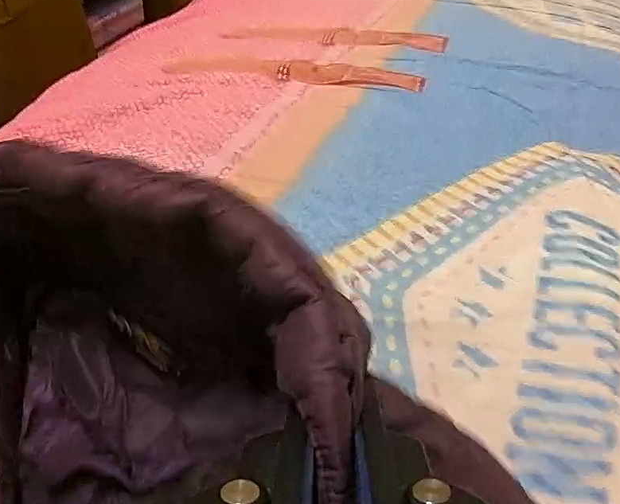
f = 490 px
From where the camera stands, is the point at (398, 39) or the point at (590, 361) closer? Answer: the point at (590, 361)
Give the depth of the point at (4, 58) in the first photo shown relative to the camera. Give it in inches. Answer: approximately 46.0 inches
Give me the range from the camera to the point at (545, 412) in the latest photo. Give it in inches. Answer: approximately 7.6 inches
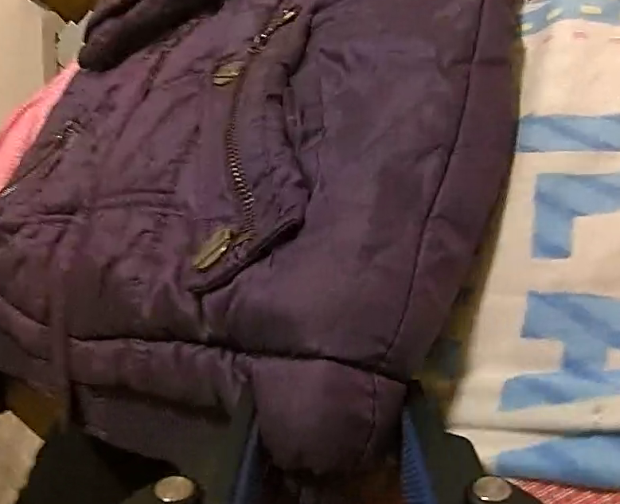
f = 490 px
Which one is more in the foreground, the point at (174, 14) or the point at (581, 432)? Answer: the point at (581, 432)
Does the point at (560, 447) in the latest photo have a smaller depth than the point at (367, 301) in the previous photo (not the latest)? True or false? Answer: true
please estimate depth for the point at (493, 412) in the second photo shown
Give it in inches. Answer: approximately 5.0 inches
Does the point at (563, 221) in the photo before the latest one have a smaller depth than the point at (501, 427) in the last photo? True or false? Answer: false
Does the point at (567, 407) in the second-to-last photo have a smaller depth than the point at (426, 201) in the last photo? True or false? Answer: false
